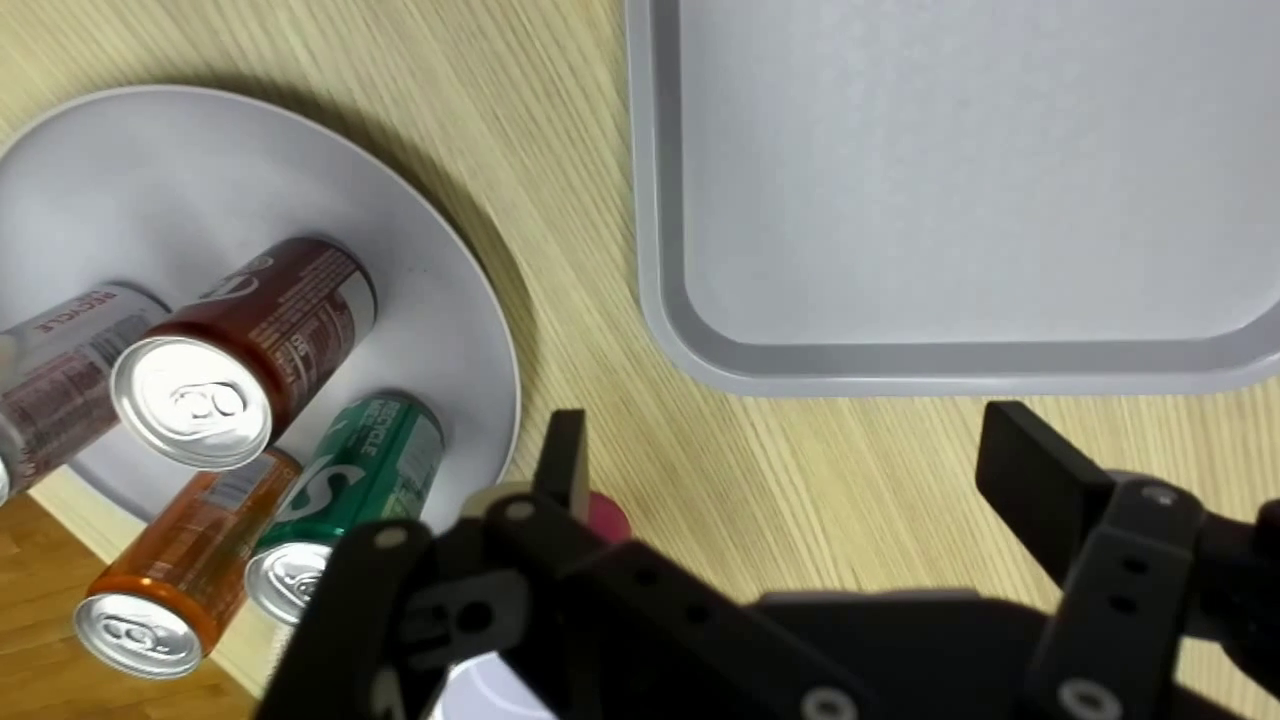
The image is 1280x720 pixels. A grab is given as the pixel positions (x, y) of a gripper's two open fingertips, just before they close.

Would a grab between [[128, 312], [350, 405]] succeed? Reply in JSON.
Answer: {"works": true}

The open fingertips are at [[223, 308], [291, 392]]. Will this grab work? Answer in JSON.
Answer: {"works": false, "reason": "too_narrow"}

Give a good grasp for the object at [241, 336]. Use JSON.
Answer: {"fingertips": [[152, 291], [320, 429]]}

